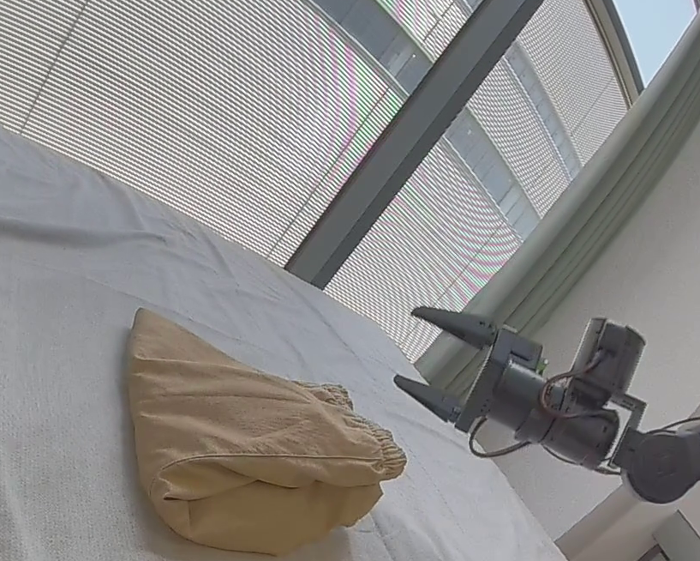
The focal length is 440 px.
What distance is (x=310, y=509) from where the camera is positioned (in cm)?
31.8

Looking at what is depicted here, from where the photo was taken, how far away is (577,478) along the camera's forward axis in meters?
1.69

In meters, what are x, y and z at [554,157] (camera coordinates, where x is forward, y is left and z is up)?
(1.863, -0.837, 0.518)

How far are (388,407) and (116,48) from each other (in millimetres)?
1048

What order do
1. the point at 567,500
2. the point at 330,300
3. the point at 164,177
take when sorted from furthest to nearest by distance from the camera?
the point at 567,500 → the point at 330,300 → the point at 164,177

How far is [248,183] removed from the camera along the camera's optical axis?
134.8 cm

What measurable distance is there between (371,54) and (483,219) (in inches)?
29.79

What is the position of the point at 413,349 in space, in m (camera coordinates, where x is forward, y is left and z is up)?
(1.965, -0.278, -0.287)

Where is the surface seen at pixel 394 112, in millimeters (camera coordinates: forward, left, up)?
(1523, -160, 550)

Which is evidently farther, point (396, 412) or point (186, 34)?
point (186, 34)

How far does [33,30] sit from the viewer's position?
2.793 feet

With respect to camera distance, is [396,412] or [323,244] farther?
[323,244]

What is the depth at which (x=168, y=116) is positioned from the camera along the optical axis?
3.717 ft

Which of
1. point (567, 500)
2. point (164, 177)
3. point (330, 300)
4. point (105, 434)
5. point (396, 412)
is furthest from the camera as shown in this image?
point (567, 500)

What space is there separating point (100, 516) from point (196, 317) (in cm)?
37.5

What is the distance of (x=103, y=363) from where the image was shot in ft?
1.12

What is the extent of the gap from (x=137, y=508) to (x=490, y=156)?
171.0 centimetres

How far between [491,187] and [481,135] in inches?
8.21

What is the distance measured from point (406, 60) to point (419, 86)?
0.328ft

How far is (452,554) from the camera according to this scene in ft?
1.61

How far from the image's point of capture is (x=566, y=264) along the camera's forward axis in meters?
1.99

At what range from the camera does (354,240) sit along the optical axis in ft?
5.06

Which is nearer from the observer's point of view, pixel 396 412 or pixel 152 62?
pixel 396 412
